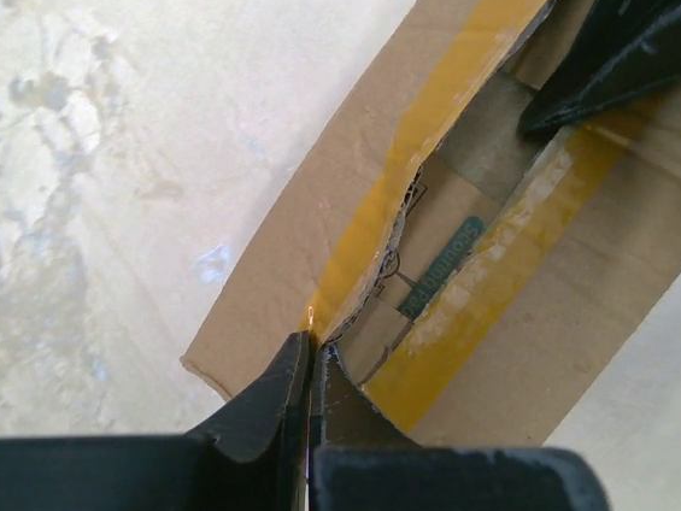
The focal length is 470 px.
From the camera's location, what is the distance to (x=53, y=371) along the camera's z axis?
330mm

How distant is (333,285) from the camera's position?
0.152 m

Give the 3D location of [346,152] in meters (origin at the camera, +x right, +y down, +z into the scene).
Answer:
(0.002, -0.035, 0.164)

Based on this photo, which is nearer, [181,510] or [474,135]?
[181,510]

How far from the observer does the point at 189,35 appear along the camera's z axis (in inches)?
12.32

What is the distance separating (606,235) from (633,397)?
17.7 centimetres

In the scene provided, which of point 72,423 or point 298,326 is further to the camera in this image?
point 72,423

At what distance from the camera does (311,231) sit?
162 millimetres

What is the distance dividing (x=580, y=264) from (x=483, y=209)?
4.5 centimetres

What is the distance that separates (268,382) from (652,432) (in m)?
0.270

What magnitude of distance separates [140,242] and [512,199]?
0.253 meters

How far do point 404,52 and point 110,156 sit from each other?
24.1 cm

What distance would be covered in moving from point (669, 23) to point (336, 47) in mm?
224

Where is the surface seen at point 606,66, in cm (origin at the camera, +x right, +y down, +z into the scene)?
(7.3, -5.2, 12.9)

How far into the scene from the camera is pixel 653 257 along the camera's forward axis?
0.473 feet

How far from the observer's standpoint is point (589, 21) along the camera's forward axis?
0.151m

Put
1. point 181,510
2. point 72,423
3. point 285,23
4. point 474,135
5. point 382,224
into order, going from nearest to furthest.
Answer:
1. point 181,510
2. point 382,224
3. point 474,135
4. point 285,23
5. point 72,423

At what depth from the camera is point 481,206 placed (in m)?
0.183

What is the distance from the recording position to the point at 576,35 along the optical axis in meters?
0.156

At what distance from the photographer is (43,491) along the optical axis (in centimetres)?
3.1

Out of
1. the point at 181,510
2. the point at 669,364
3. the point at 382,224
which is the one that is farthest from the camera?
the point at 669,364

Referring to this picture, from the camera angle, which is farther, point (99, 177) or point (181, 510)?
point (99, 177)

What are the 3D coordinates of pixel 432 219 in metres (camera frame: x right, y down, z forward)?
(0.037, -0.014, 0.190)
